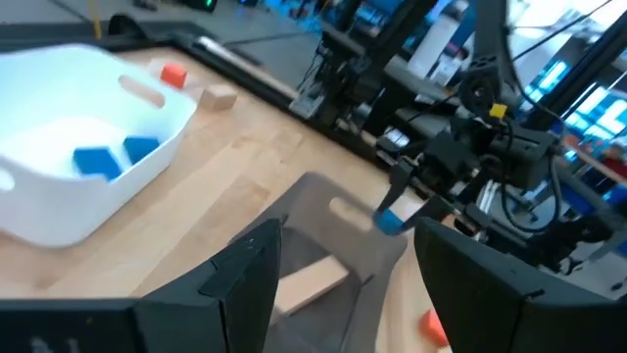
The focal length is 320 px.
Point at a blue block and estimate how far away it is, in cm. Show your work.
Location: (140, 146)
Edge pixels: (126, 152), (155, 138)
Apparent span = √((155 − 126)² + (152 − 138)²) = 32 px
Physical span ≈ 3.4 cm
Depth = focal length × physical span ÷ apparent span = 320 × 3.4 ÷ 32 = 34.0 cm
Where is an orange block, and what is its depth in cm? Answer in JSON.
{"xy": [432, 329], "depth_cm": 36.2}
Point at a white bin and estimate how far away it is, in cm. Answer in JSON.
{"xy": [69, 108], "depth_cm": 34.2}
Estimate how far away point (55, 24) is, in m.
2.124
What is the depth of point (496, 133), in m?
0.415
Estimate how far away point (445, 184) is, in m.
0.420
